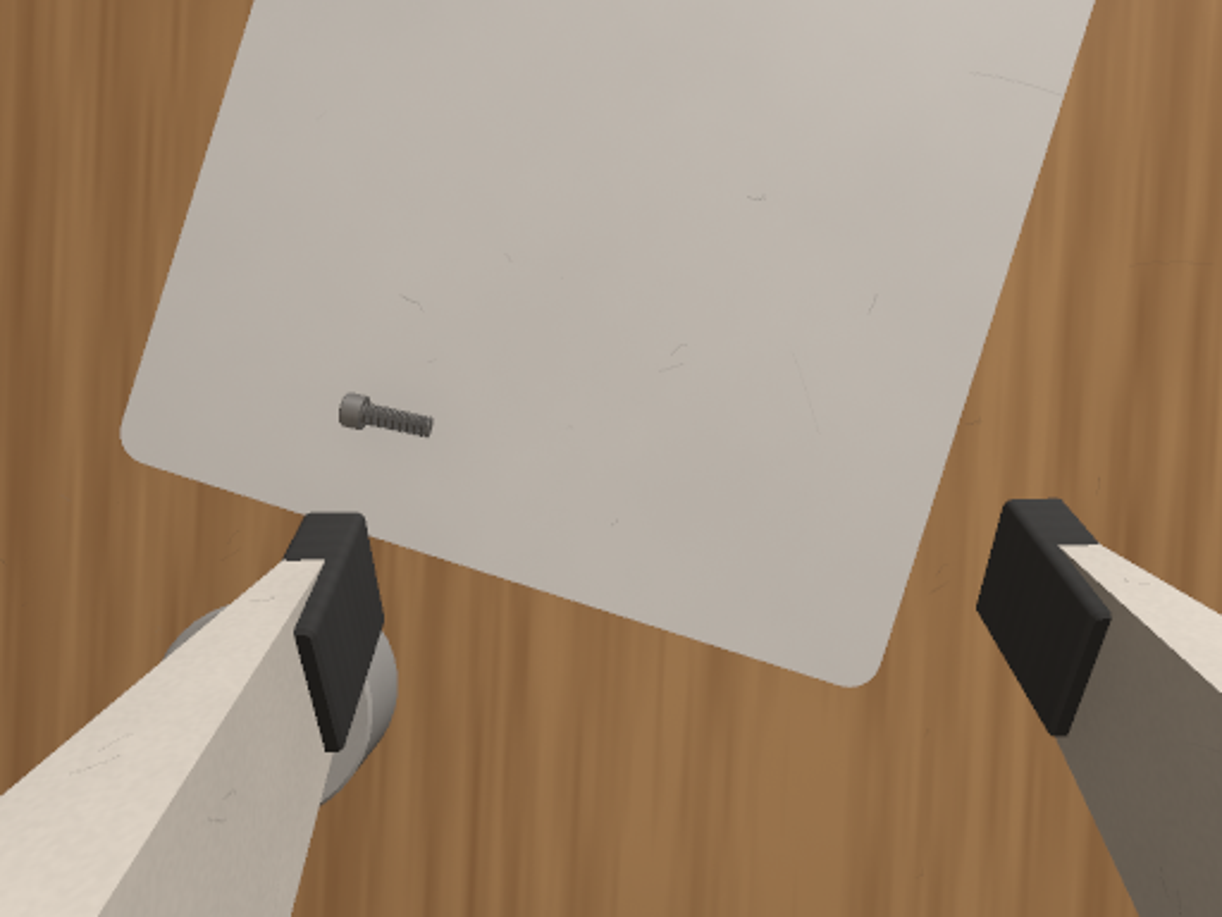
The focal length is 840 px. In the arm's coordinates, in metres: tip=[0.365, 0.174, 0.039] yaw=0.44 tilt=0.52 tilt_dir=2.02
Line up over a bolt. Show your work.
Bolt: pixel (378, 416)
Going straight down, the gripper lands at: (645, 505)
Error right in the picture ≈ -0.070 m
Error up in the picture ≈ 0.025 m
Picture right, in the arm's axes = (cos(yaw), sin(yaw)) = (cos(0.44), sin(0.44)) = (0.905, 0.426)
Picture up, in the arm's axes = (-sin(yaw), cos(yaw)) = (-0.426, 0.905)
Move = error right × picture right + error up × picture up = -0.070 × (0.905, 0.426) + 0.025 × (-0.426, 0.905) = (-0.074, -0.007) m
Goal = tip + move = (0.365, 0.174) + (-0.074, -0.007) = (0.291, 0.167) m
Distance to move = √((-0.074)² + (-0.007)²) = 0.074 m
Lined up before moving (within 0.02 m)? 0.074 ≥ 0.02, so no
